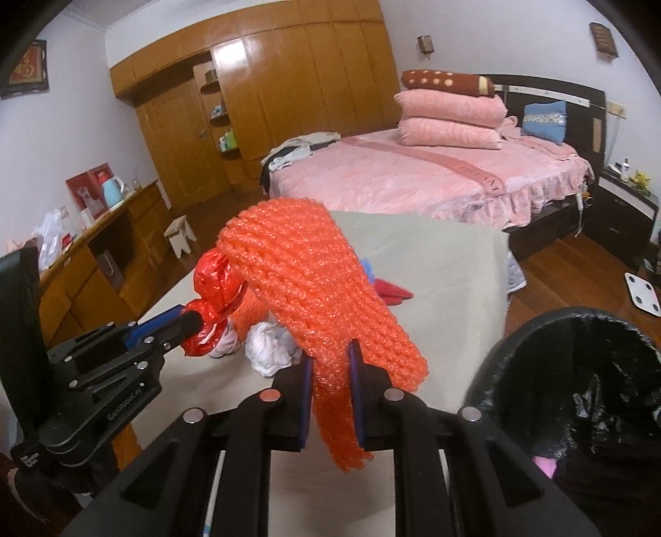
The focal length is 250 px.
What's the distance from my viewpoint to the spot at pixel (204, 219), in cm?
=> 256
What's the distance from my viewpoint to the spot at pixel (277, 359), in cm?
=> 26
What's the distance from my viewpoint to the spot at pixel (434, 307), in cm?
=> 30
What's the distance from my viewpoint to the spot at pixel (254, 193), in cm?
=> 281
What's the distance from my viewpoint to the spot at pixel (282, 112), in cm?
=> 255
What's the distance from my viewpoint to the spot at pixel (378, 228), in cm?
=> 48
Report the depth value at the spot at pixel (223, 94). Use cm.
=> 218
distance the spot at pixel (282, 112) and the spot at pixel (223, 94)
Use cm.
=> 78
